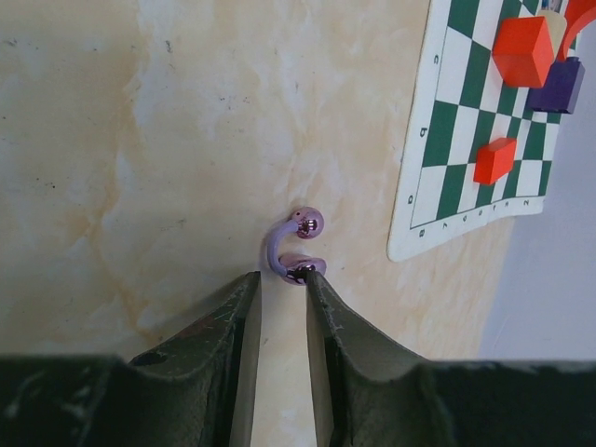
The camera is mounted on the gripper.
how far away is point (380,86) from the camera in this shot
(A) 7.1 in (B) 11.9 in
A

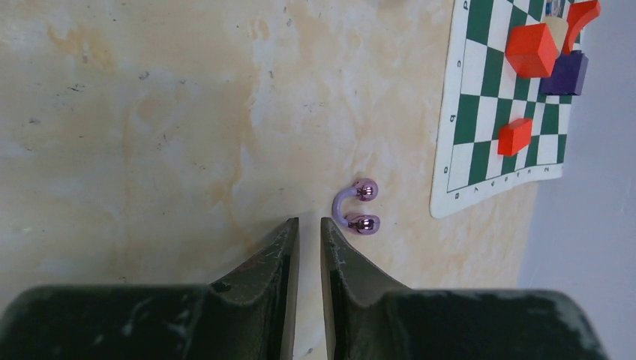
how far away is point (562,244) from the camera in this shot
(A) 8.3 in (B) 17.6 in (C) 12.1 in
B

